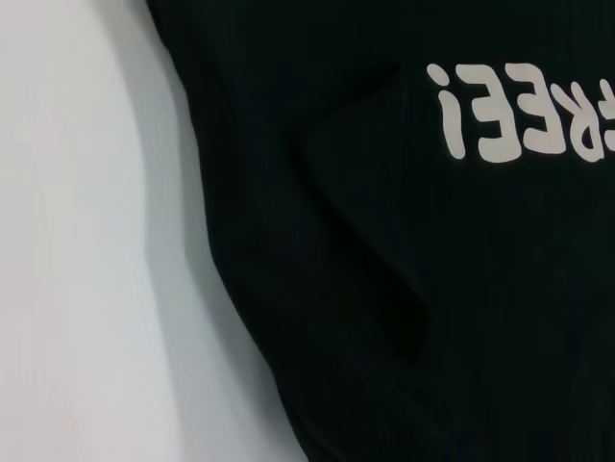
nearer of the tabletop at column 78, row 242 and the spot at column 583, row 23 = the tabletop at column 78, row 242
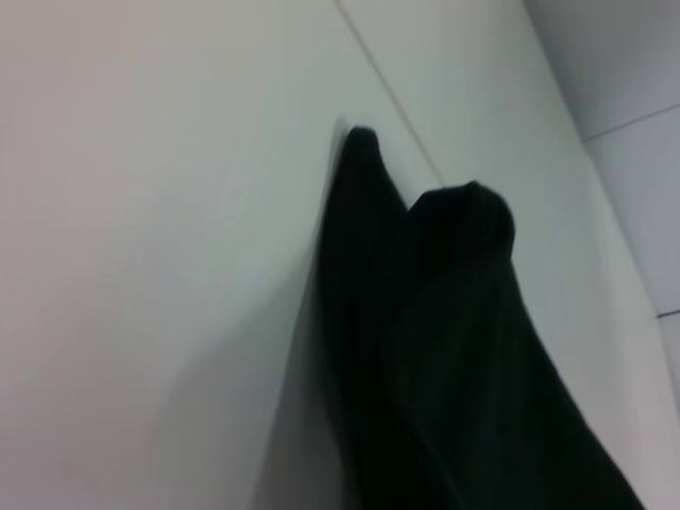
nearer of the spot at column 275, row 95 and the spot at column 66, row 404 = the spot at column 66, row 404
